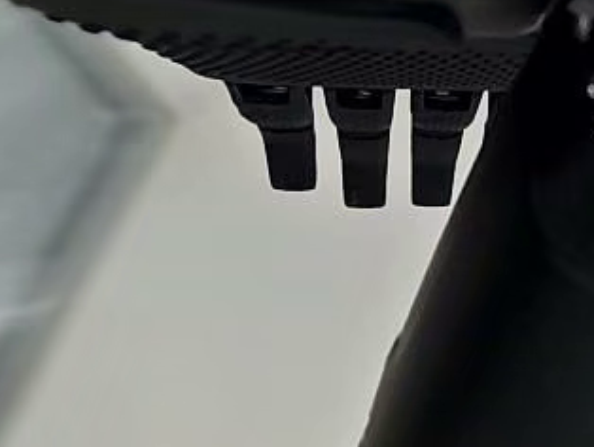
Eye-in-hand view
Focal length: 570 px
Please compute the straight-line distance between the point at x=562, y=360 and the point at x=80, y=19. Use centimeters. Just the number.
6.5
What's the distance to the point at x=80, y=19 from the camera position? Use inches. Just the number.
2.8
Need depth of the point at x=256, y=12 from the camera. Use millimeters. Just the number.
61
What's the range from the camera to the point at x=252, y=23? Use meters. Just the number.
0.064
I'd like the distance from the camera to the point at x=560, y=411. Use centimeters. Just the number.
6.1
